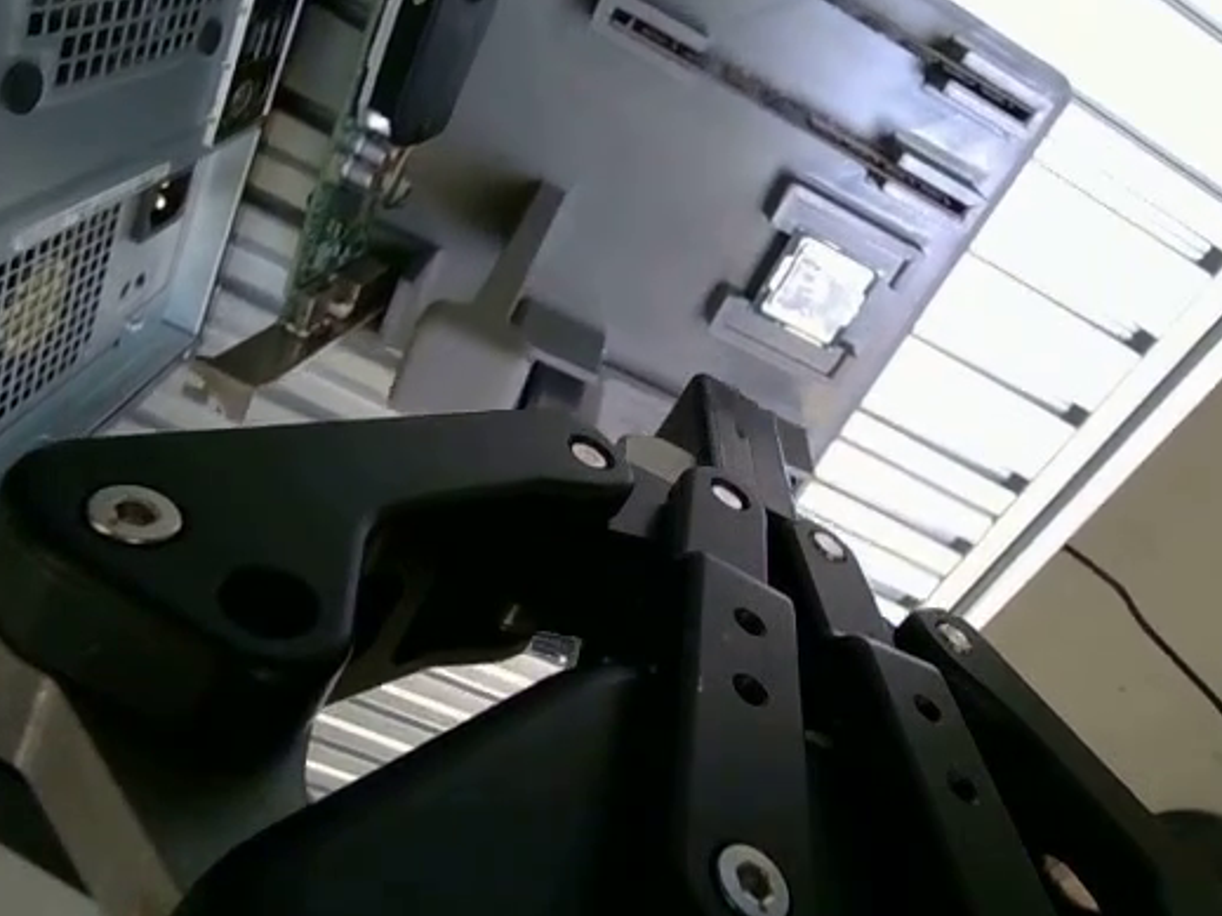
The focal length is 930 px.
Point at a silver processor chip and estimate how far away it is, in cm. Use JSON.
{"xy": [815, 288], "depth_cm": 34.3}
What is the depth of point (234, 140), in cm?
32.8
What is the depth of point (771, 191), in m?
0.34
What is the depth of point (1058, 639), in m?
1.53
